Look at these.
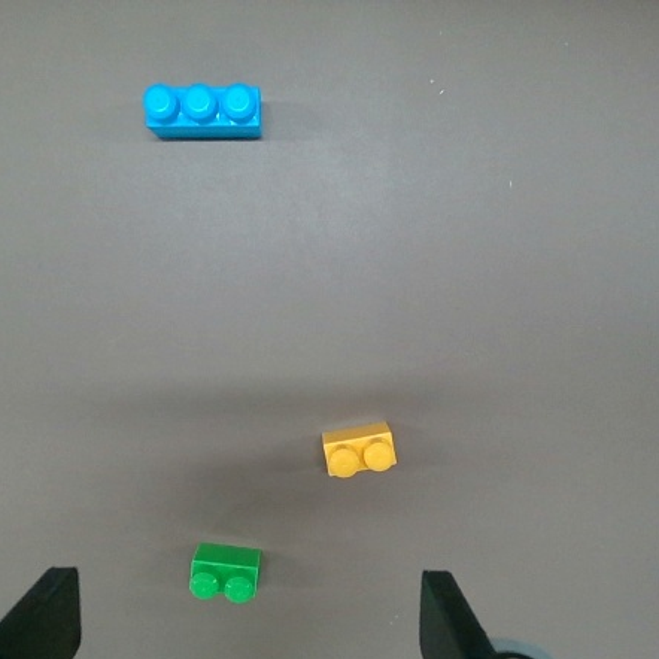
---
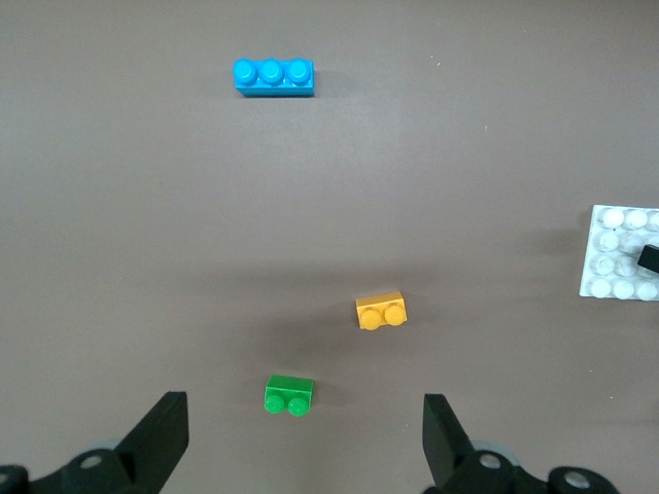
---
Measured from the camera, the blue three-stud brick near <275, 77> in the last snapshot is 47 cm away.
